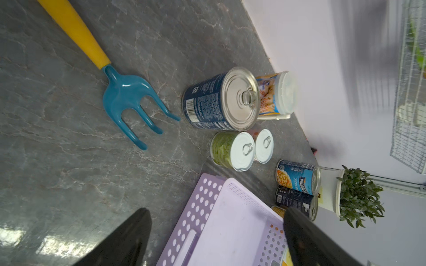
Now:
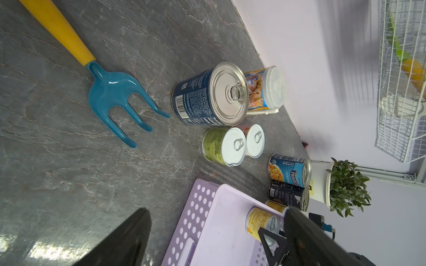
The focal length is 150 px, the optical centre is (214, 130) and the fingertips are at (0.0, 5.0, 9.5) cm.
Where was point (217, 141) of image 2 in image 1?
[226, 146]
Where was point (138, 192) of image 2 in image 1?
[146, 194]
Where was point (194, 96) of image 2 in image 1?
[205, 100]
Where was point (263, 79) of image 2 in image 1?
[275, 84]
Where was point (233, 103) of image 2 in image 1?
[244, 108]
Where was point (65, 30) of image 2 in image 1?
[84, 34]
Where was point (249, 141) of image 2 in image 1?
[258, 146]
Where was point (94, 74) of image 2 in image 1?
[109, 77]
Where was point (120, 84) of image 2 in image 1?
[133, 86]
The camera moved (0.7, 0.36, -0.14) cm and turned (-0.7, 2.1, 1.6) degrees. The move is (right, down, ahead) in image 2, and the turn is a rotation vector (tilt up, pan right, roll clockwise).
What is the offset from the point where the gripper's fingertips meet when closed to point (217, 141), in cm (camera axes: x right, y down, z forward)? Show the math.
In image 1: (226, 146)
Lens distortion: small
Without the rotation = (226, 146) rotated by (0.7, -2.1, -1.6) degrees = (221, 144)
Shift in x = 221 - 217 = 4 px, too small to triangulate
Depth ≈ 28.7 cm
Right of the camera ≈ 0.5 cm
Down from the camera ≈ 1.9 cm
From the fingertips = (right, down, depth) - fingertips = (0.5, 1.9, 28.7) - (0.0, 5.0, 9.5) = (0.5, -3.1, 19.2) cm
Between the fingers? no
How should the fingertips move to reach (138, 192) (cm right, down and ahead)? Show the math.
In image 1: (146, 194)
Lens distortion: small
Without the rotation = (146, 194) rotated by (0.7, -2.1, -1.6) degrees = (141, 195)
Shift in x = 141 - 138 = 3 px, too small to triangulate
Depth ≈ 23.8 cm
Right of the camera ≈ -12.2 cm
Down from the camera ≈ 9.2 cm
From the fingertips = (right, down, depth) - fingertips = (-12.2, 9.2, 23.8) - (0.0, 5.0, 9.5) = (-12.2, 4.2, 14.3) cm
Between the fingers? no
